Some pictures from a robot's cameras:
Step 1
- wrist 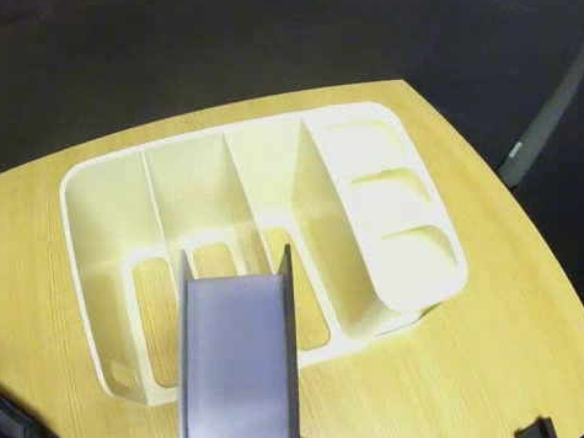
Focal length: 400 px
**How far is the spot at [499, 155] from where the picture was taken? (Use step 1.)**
About 96.1 centimetres

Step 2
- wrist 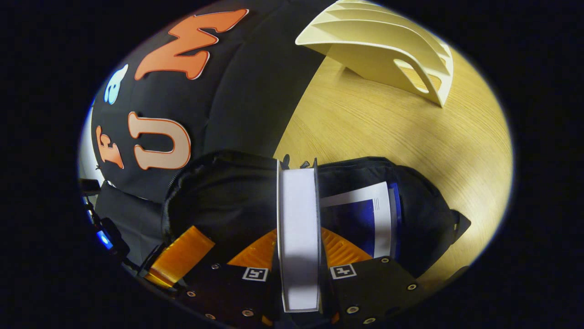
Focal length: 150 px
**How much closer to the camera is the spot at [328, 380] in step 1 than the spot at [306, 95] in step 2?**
8.3 centimetres

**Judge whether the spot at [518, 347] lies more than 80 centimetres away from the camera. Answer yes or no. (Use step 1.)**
No

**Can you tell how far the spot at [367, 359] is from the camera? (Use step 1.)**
About 40.8 centimetres

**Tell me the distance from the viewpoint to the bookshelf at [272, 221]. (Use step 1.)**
About 51.4 centimetres

